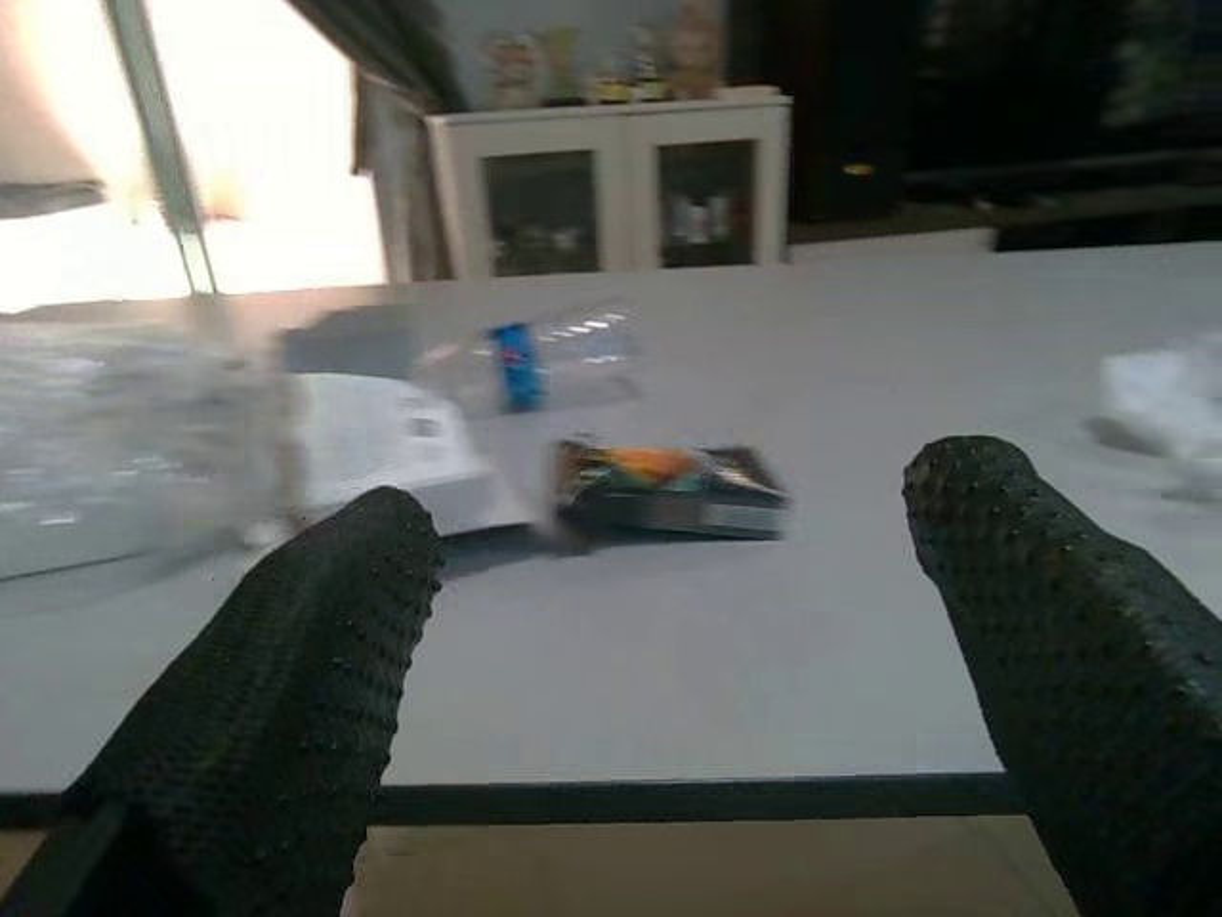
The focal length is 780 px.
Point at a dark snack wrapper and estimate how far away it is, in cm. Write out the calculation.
Position in the image: (667, 490)
Opposite edges: (554, 484), (785, 494)
Span in pixels = √((785 − 554)² + (494 − 484)²) = 231 px
True span ≈ 9.4 cm
Distance from the camera = focal length × true span ÷ span in pixels = 780 × 9.4 ÷ 231 = 31.7 cm
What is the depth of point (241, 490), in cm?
33.4
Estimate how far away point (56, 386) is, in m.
0.313
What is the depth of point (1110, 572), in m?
0.067
